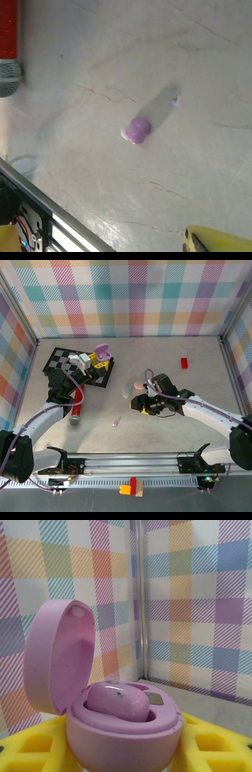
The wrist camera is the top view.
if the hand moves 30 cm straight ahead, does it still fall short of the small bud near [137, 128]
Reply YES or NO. NO
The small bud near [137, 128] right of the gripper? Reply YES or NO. YES
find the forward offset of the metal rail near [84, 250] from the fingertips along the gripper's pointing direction Roughly 17.5 cm.
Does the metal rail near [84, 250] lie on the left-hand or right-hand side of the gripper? I'd say left.
